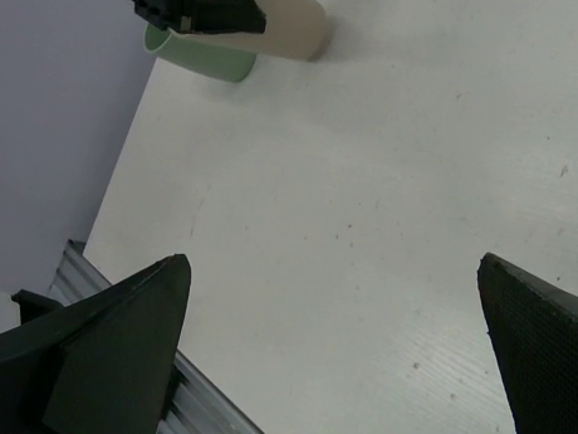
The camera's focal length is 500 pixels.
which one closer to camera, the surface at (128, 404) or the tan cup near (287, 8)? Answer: the surface at (128, 404)
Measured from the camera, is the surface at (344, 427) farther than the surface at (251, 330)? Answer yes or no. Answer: no
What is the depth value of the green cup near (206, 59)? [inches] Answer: 20.8 inches
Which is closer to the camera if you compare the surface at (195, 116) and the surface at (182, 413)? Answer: the surface at (182, 413)
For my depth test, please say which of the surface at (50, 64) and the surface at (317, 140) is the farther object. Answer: the surface at (50, 64)
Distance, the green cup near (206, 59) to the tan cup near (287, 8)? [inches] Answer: 5.5 inches
